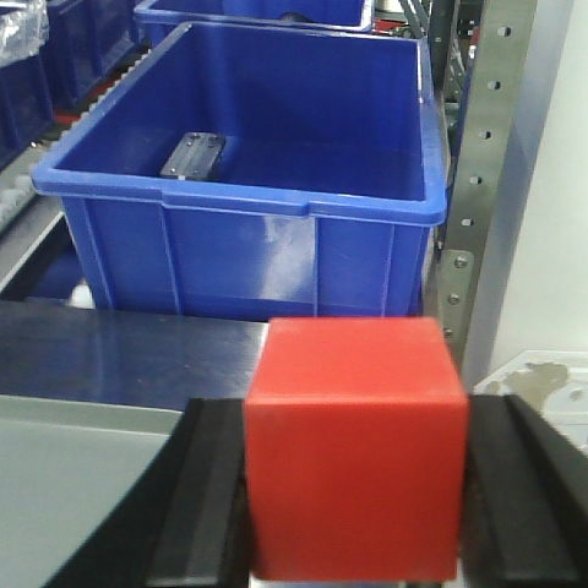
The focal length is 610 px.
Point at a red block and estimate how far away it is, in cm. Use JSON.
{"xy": [358, 415], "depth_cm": 9.0}
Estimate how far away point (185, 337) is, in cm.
53.8
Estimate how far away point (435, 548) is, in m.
0.100
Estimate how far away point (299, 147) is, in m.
0.908
